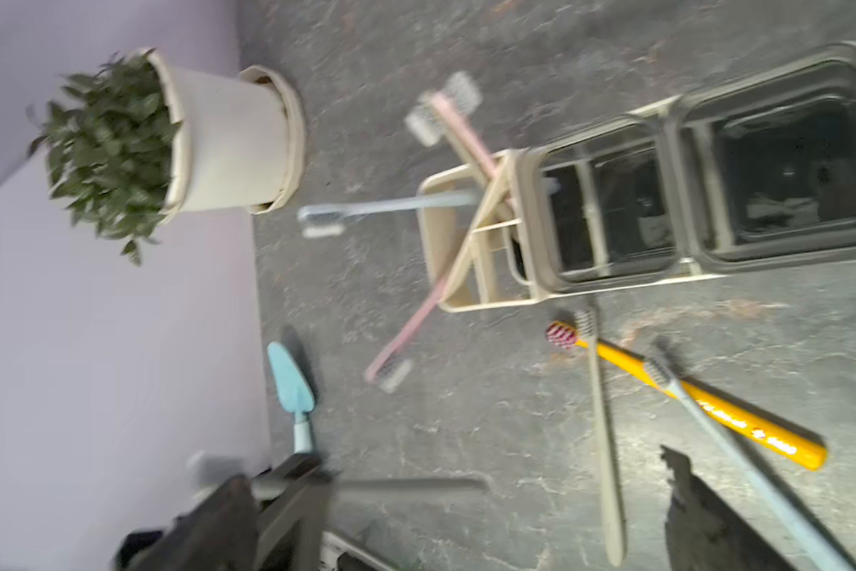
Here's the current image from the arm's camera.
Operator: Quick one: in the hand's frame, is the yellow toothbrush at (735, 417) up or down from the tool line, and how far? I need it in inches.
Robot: Move the gripper 5.6 inches down.
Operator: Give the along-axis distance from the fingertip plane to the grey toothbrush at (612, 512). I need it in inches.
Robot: 6.7 inches forward.
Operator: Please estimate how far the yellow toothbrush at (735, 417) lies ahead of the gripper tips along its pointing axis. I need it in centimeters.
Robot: 15.8 centimeters along the approach axis.
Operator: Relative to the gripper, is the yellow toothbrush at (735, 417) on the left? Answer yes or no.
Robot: no
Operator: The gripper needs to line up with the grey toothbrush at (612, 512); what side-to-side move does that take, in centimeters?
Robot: Around 11.4 centimeters to the right.
